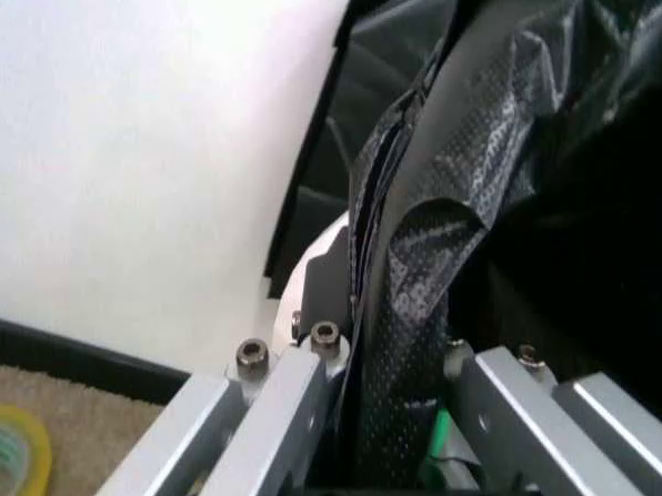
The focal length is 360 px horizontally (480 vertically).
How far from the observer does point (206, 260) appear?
446 mm

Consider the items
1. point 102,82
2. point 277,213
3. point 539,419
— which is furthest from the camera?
point 277,213

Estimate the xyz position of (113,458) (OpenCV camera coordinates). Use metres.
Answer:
(-0.262, 0.191, 0.431)

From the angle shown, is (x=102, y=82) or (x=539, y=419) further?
(x=102, y=82)

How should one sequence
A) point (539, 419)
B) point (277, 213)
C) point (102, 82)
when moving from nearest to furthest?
point (539, 419) < point (102, 82) < point (277, 213)

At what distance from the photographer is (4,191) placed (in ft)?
1.236

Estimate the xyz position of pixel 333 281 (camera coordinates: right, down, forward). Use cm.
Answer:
(0.1, 0.8, 11.5)

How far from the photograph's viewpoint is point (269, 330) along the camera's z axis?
49.6 centimetres

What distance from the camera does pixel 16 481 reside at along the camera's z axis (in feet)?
1.194

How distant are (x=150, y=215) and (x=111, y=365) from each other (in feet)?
0.562

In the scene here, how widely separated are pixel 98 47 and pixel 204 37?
10.0 centimetres

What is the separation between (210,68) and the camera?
37.0 cm

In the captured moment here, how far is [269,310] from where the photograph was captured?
48.7cm

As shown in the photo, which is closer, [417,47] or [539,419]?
[539,419]

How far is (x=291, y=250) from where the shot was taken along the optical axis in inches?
16.48

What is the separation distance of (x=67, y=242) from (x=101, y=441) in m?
0.186

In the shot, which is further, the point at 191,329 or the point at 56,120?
the point at 191,329

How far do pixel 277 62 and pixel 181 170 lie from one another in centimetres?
13.9

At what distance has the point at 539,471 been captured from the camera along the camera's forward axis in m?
0.064

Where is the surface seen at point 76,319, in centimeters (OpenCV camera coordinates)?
(-31.6, 6.6, 44.3)

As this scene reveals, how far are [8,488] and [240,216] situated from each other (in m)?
0.312

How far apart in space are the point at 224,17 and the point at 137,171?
157 mm

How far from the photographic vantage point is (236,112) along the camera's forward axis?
0.390m
